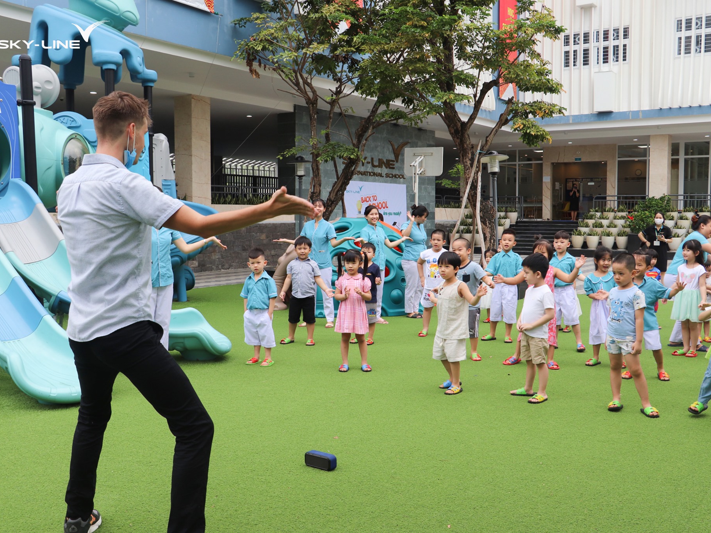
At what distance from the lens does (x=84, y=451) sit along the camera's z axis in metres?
2.67

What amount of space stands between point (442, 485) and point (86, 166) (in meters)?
2.39

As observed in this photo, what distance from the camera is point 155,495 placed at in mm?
3283

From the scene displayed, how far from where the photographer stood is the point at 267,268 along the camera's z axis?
1225 centimetres

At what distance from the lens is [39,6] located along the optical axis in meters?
8.56

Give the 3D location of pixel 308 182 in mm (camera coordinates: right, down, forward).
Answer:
(-1355, -2403, 18009)

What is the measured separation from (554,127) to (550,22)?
13370mm

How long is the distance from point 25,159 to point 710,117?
22112 mm

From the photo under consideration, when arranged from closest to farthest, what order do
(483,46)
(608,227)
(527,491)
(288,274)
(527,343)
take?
(527,491), (527,343), (288,274), (483,46), (608,227)

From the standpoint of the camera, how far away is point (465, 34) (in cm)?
1176

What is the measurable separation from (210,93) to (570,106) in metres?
14.5

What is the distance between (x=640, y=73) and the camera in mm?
22725

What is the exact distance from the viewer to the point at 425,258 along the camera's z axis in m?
8.01

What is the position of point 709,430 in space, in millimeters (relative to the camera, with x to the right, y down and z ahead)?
(2471, 1142, 4347)

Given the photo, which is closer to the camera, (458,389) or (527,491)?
(527,491)

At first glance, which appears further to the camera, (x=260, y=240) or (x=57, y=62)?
(x=260, y=240)

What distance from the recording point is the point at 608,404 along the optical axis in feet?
16.4

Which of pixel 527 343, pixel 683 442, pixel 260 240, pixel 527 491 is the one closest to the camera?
pixel 527 491

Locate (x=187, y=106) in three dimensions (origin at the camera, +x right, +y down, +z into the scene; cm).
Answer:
(-417, -398, 1567)

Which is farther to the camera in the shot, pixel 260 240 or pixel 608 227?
pixel 608 227

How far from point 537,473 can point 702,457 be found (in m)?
1.10

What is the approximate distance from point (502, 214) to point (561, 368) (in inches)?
792

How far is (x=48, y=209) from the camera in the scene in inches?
368
